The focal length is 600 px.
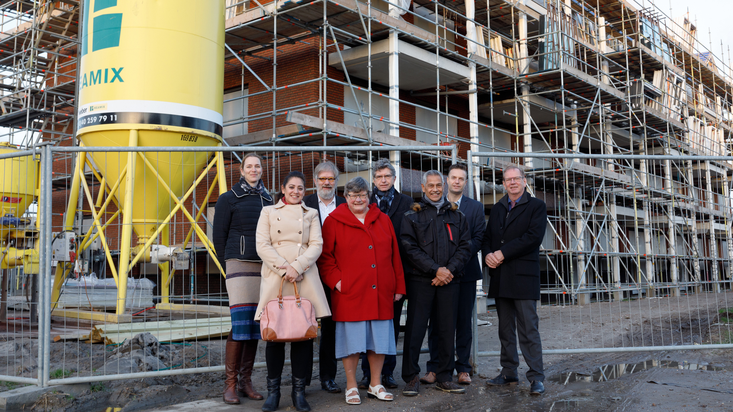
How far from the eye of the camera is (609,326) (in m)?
10.4

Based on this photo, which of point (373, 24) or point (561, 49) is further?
point (561, 49)

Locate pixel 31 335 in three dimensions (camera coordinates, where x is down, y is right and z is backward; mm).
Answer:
(1721, -4435, -7945)

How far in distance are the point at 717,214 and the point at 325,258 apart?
18.1 feet

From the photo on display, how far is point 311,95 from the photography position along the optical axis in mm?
13047

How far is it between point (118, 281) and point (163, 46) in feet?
11.3

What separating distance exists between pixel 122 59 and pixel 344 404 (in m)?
6.33

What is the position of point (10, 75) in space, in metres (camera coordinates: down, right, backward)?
(-3.47, -9.48, -15.98)

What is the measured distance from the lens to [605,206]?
15.1 meters

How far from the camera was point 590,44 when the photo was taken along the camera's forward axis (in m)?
20.5

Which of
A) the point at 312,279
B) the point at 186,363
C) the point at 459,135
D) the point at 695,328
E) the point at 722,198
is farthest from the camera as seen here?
the point at 459,135

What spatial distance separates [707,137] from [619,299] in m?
24.6

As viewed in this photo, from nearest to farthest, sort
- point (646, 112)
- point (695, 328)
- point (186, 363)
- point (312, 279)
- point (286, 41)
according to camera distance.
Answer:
point (312, 279)
point (186, 363)
point (695, 328)
point (286, 41)
point (646, 112)

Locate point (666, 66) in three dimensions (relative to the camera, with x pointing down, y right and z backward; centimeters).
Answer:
(-550, 1186, -2370)

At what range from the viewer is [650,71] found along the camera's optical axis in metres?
24.5

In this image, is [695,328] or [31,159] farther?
[695,328]

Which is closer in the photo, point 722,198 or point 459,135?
point 722,198

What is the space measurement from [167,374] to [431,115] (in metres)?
12.3

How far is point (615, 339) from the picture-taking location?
9.53 m

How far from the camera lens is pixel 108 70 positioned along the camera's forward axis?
8656 millimetres

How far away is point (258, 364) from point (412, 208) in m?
1.96

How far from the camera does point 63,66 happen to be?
16.5 m

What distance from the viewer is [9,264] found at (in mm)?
8656
